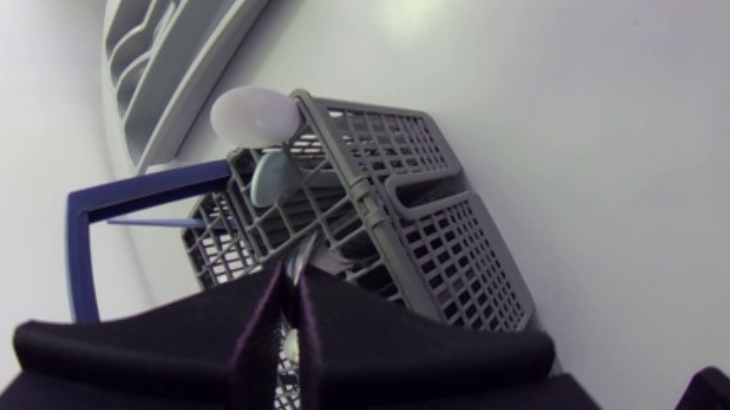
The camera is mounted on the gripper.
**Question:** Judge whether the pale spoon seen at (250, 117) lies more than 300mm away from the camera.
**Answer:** No

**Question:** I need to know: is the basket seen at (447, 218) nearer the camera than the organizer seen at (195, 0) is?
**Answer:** Yes

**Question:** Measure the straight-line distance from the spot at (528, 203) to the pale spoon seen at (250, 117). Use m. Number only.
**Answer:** 0.168

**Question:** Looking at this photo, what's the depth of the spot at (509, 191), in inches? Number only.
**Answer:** 8.8

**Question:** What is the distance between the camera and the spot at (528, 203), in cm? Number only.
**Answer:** 21.8

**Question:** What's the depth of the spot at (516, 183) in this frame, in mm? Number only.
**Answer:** 220

